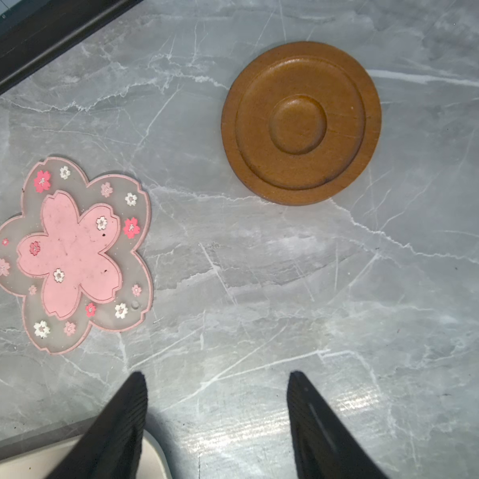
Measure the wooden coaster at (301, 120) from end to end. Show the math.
Actual size ~ 10.9 cm
Edge pixels: (245, 67), (355, 178)
Size in the image = sqrt((355 - 245)**2 + (178 - 67)**2) = 156 px
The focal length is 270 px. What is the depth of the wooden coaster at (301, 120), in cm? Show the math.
Distance = focal length * actual size / size in the image = 270 * 10.9 / 156 = 18.9 cm
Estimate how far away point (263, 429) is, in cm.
19.9
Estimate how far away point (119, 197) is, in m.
0.221
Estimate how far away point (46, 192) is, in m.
0.232
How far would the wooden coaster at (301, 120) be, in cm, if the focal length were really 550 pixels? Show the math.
Distance = focal length * actual size / size in the image = 550 * 10.9 / 156 = 38.4 cm
